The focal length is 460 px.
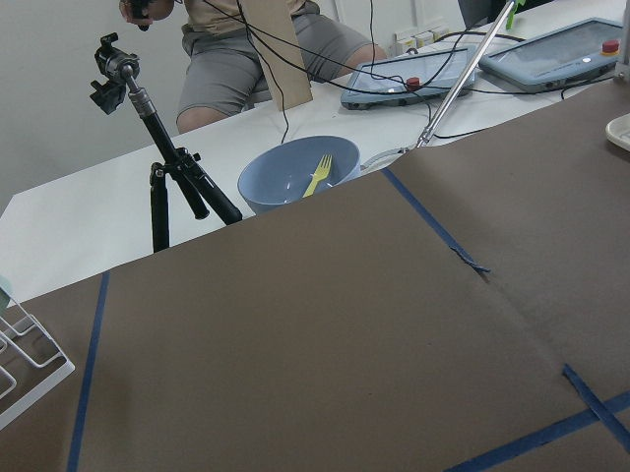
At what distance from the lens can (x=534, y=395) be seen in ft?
1.105

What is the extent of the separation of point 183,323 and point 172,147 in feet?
0.820

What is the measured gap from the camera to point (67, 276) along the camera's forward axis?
0.809 meters

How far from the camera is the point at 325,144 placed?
766mm

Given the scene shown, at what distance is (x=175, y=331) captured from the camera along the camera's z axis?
1.589 feet

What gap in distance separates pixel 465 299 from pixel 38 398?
430 millimetres

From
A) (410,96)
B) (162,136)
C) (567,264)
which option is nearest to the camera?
(567,264)

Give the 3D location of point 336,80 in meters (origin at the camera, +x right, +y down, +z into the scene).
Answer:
(0.055, -0.420, 1.211)

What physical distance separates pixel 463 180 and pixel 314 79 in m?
0.906

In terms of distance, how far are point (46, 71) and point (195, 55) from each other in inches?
41.68

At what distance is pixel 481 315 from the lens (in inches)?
15.88

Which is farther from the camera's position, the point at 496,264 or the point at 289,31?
the point at 289,31

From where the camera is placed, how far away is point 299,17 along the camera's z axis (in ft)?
4.630

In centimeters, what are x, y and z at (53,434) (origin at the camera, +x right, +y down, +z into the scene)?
(-24.1, 18.1, 42.0)

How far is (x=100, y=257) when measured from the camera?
0.832 metres

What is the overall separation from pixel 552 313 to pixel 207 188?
0.444 m

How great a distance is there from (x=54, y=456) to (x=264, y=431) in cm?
19.4

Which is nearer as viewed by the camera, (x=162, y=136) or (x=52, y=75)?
(x=162, y=136)

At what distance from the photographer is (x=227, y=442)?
0.371 meters

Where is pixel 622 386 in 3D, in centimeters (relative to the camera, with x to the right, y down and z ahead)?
(21.9, 10.6, 32.5)

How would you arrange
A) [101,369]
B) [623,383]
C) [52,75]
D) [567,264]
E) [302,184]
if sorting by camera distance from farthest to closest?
1. [52,75]
2. [302,184]
3. [101,369]
4. [567,264]
5. [623,383]

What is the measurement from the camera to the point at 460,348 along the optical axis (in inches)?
15.07

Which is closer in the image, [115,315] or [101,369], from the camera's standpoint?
[101,369]
